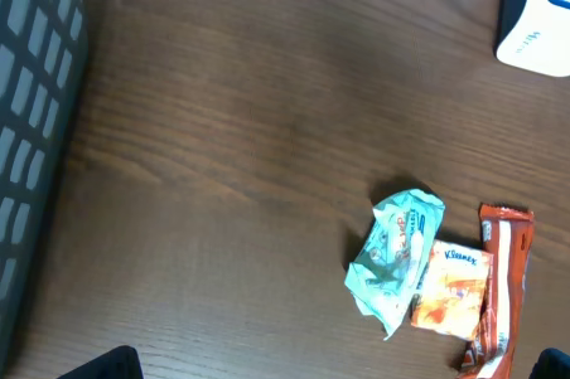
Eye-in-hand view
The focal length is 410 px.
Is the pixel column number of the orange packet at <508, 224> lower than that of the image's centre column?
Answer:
no
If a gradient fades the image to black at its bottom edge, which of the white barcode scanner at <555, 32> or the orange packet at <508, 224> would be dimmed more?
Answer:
the orange packet
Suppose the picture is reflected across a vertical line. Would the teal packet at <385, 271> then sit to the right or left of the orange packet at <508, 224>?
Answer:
right
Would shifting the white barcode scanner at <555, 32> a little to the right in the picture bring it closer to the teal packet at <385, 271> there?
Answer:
no
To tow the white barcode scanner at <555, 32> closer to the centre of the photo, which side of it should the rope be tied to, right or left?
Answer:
left
